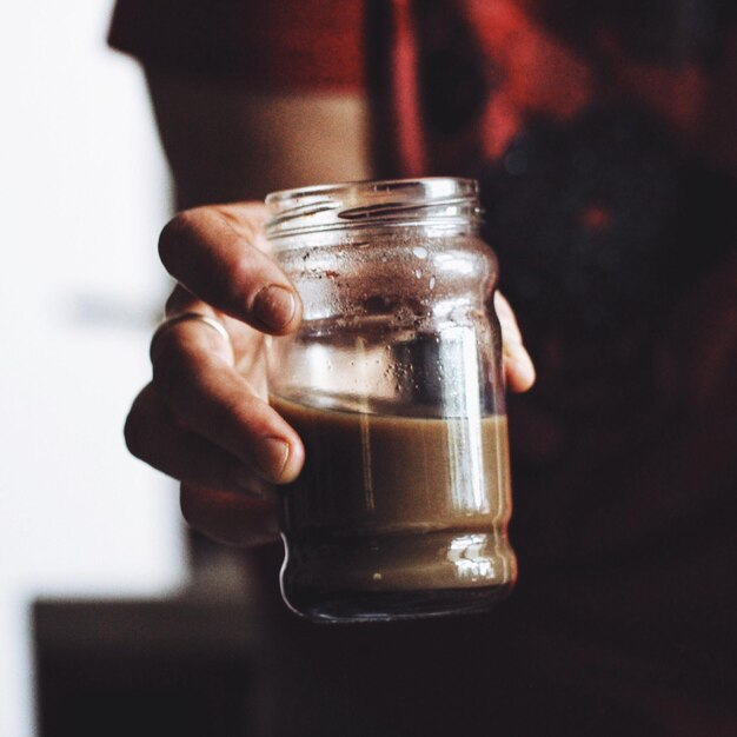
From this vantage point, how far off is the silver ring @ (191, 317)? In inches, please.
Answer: 20.1 inches from the camera.
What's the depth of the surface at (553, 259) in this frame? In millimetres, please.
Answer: Close to 606 millimetres.
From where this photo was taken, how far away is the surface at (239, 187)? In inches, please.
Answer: Maybe 27.1 inches.
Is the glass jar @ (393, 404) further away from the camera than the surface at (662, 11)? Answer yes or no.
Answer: No
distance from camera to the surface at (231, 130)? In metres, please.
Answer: Approximately 0.676 metres.
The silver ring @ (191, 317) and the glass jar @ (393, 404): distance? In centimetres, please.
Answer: Roughly 9.4 centimetres in a straight line.
